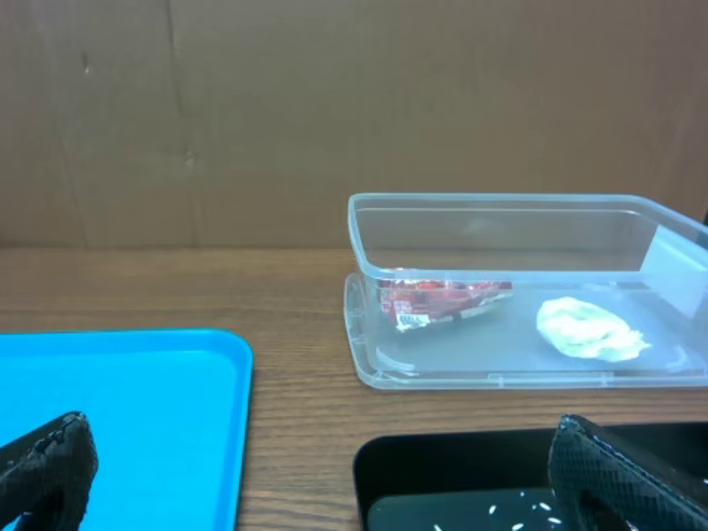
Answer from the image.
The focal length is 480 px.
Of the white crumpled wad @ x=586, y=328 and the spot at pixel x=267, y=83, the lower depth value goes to the white crumpled wad @ x=586, y=328.
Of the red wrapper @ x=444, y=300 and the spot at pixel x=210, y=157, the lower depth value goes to the red wrapper @ x=444, y=300.
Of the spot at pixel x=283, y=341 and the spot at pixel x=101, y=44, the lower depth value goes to the spot at pixel x=283, y=341.
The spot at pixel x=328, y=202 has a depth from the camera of 61.3 centimetres.
